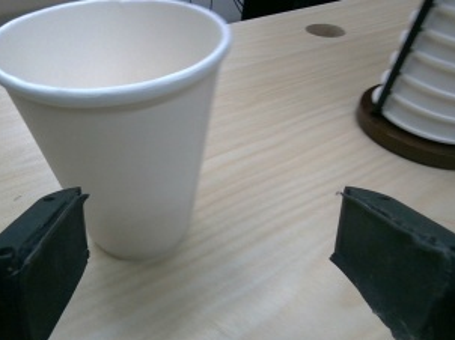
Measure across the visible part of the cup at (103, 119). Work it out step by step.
Physical size: about 7.3 cm
Edge pixels: (11, 98), (204, 142)
Apparent size = sqrt((204 - 11)^2 + (142 - 98)^2) = 198 px
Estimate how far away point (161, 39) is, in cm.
15.8
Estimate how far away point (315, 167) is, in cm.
22.6
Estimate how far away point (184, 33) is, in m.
0.149
